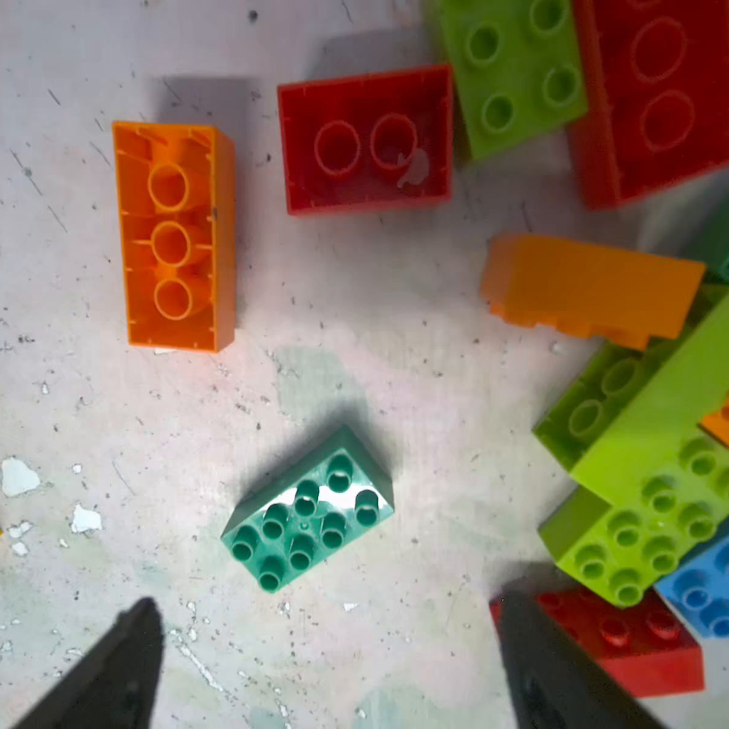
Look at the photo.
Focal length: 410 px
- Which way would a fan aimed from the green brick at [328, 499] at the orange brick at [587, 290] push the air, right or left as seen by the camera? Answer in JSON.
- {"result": "right"}
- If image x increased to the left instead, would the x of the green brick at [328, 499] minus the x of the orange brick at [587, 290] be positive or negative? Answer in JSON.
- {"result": "positive"}
